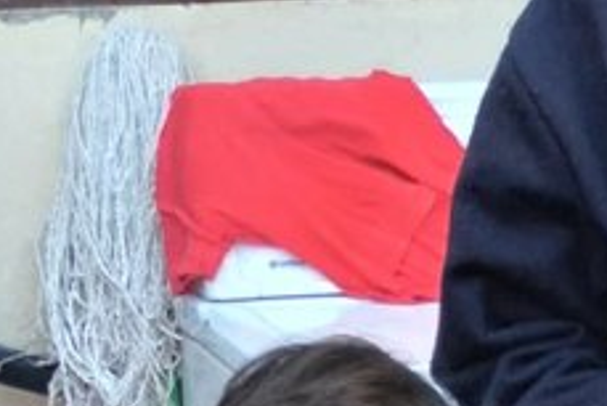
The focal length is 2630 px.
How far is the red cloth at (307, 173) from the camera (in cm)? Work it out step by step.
Edges: (154, 184), (455, 182)
Physical span: about 37.2 cm
Apparent span = sqrt((455 - 154)^2 + (184 - 182)^2) = 301 px
Depth = focal length * physical span / apparent span = 2630 * 37.2 / 301 = 325.0 cm
